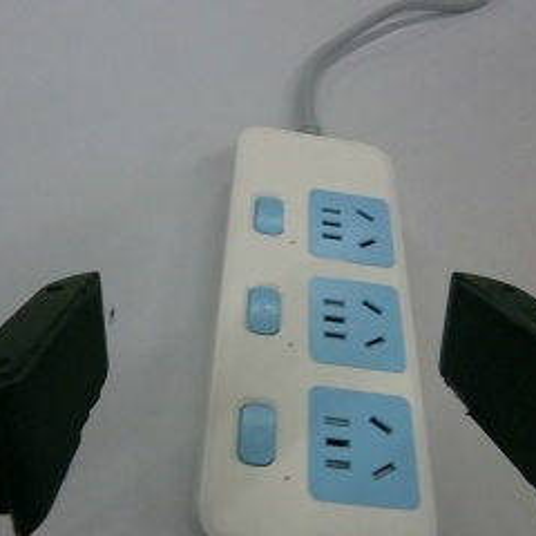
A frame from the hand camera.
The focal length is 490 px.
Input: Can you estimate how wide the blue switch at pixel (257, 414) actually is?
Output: 1.1 centimetres
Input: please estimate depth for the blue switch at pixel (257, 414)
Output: 15.3 centimetres
